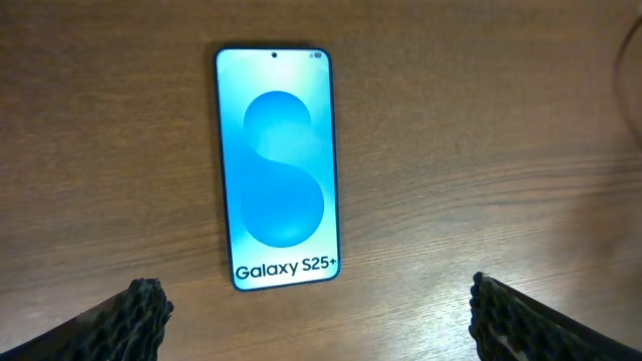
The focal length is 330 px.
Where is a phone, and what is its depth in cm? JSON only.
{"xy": [277, 143], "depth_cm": 21.3}
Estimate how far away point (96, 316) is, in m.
0.07
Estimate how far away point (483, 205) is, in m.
0.27
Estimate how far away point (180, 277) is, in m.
0.21
